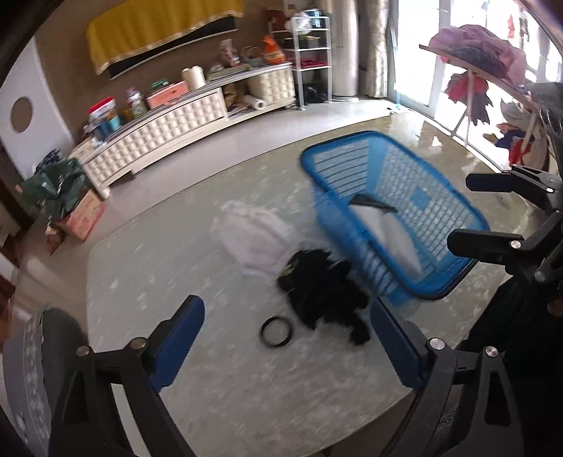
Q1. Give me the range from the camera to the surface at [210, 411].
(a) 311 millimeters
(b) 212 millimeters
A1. b

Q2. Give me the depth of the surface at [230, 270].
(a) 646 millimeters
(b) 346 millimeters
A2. b

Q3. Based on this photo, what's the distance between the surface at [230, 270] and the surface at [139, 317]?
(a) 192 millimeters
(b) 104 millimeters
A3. a

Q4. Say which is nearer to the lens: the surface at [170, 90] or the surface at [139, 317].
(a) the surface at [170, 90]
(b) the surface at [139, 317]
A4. b

